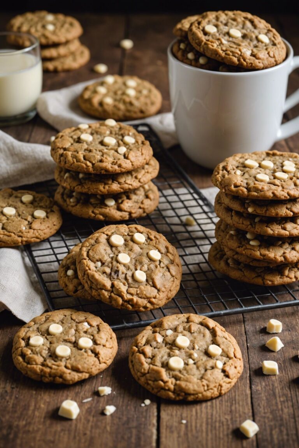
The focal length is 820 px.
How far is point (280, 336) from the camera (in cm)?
61.2
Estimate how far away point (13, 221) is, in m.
0.68
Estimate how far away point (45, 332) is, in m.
0.59
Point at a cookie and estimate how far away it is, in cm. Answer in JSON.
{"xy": [186, 358], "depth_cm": 57.1}
